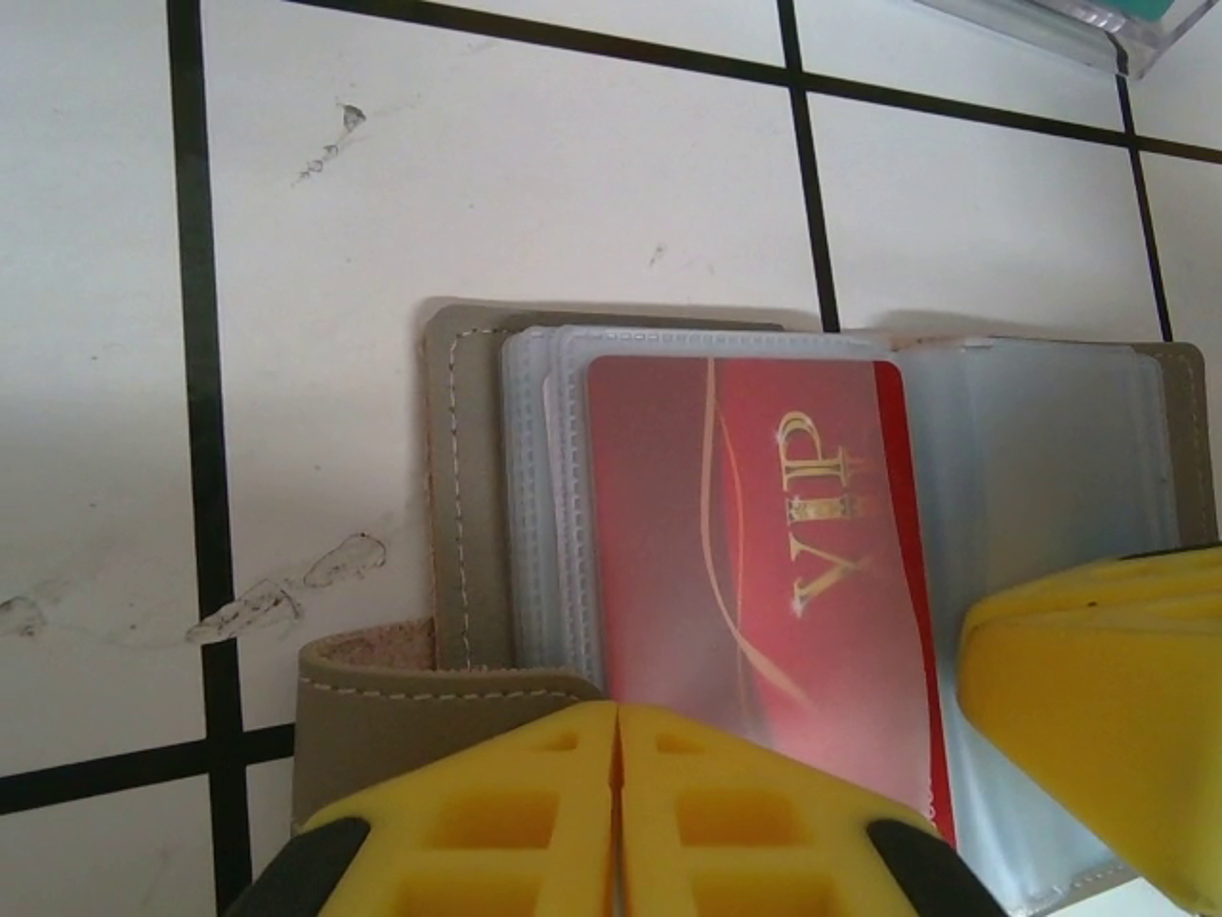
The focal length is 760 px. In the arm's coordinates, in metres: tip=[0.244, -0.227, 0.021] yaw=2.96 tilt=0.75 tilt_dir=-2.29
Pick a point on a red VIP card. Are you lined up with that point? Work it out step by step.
Red VIP card: at (760, 568)
Spot straight below the gripper: (576, 720)
Offset right in the picture ≈ 0.024 m
Offset up in the picture ≈ 0.021 m
Picture right, in the arm's axes = (cos(yaw), sin(yaw)) = (cos(2.96), sin(2.96)) = (-0.984, 0.181)
Picture up, in the arm's axes = (-sin(yaw), cos(yaw)) = (-0.181, -0.984)
Move = offset right · picture right + offset up · picture up = 0.024 · (-0.984, 0.181) + 0.021 · (-0.181, -0.984) = (-0.027, -0.016) m
New position = tip + move = (0.244, -0.227) + (-0.027, -0.016) = (0.217, -0.243) m
Distance to move = √((-0.027)² + (-0.016)²) = 0.031 m
Lined up (within 0.02 m)? 0.031 ≥ 0.02, so no
